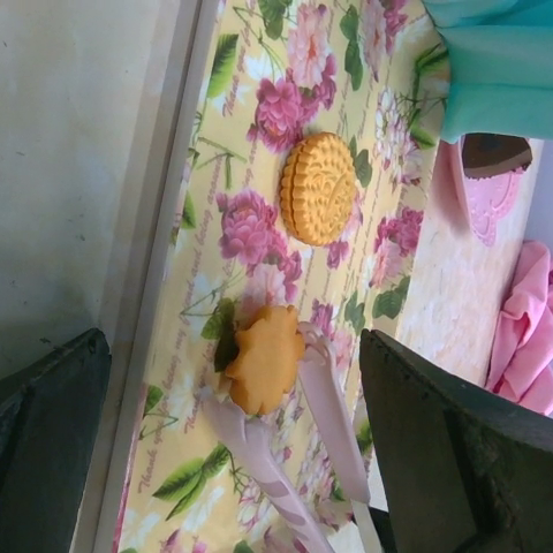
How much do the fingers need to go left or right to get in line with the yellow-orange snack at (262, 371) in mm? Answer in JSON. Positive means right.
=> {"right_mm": 12}
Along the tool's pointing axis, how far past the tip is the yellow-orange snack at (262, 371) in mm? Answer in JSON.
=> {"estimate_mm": 15}
